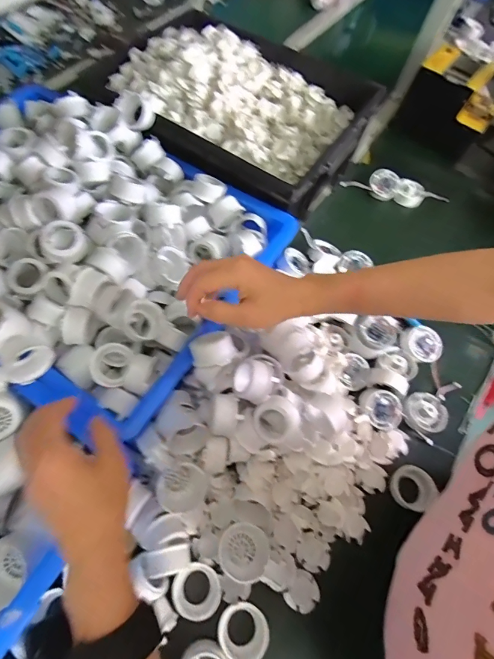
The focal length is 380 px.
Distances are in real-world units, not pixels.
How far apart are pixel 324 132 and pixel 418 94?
0.291 m

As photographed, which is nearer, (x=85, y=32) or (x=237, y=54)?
(x=237, y=54)

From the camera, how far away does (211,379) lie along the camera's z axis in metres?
0.468

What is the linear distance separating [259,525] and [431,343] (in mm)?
382

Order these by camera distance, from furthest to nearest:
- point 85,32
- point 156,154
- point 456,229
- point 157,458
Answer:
point 85,32 > point 456,229 > point 156,154 > point 157,458

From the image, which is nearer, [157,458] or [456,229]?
[157,458]

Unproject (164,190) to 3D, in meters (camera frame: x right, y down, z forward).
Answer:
(-0.145, -0.238, 0.623)

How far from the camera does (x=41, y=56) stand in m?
0.860

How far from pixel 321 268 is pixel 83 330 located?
41.1cm

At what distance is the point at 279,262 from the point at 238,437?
0.310 m

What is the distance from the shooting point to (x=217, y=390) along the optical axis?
47.5cm

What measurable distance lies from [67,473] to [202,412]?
242 millimetres

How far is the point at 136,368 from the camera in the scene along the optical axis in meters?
0.472

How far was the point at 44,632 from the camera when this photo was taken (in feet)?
0.816

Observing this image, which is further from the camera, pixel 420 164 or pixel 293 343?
pixel 420 164

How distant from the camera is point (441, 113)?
0.835 metres

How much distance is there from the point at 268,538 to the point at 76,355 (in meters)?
0.335

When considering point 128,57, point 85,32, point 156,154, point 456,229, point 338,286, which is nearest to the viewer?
point 338,286

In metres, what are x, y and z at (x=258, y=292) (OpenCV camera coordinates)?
(0.009, -0.037, 0.367)

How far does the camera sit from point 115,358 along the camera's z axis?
50.0 cm

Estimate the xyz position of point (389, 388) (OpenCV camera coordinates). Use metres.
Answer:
(0.201, 0.083, 0.576)

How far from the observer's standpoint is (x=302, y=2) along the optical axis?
114.6 centimetres

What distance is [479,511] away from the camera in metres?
0.257
